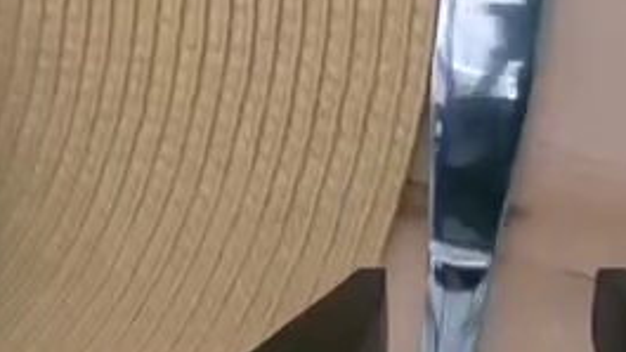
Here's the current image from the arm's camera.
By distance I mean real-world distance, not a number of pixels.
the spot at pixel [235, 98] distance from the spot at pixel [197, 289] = 4 cm
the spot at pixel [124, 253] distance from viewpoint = 17 cm
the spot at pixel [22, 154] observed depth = 18 cm
